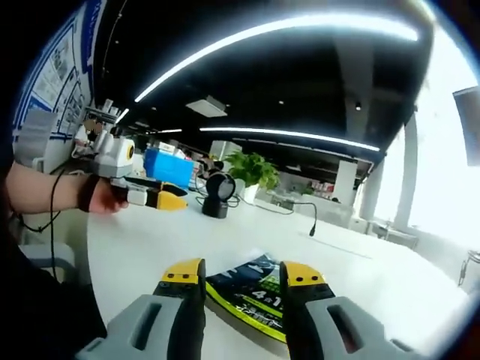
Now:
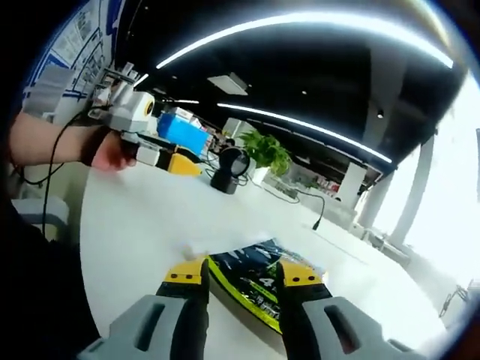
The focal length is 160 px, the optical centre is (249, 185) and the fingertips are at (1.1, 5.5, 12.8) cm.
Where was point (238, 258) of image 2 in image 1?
[231, 277]
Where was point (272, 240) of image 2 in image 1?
[265, 255]
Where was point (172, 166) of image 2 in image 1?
[160, 203]
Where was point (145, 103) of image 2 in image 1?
[126, 148]
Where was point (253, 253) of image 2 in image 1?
[246, 270]
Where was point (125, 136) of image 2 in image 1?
[114, 182]
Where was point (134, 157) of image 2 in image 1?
[125, 199]
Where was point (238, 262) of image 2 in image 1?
[231, 280]
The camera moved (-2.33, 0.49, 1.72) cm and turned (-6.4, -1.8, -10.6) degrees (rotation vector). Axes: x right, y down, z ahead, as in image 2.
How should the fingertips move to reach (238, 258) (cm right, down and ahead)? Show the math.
Match in image 1: (231, 277)
Lens distortion: too large to triangulate
Depth ≈ 16.6 cm
Right of the camera ≈ -1.2 cm
Down from the camera ≈ 8.3 cm
Offset = (right, down, depth) - fingertips = (-1.2, 8.3, 16.6) - (1.1, 5.5, 12.8) = (-2.3, 2.8, 3.8) cm
Is that point where the fingertips would close? no
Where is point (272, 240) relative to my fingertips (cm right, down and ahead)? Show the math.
Match in image 1: (265, 255)
Lens distortion: too large to triangulate
Depth ≈ 25.4 cm
Right of the camera ≈ 3.9 cm
Down from the camera ≈ 9.3 cm
Offset = (right, down, depth) - fingertips = (3.9, 9.3, 25.4) - (1.1, 5.5, 12.8) = (2.8, 3.8, 12.6) cm
Is that point where the fingertips would close? no
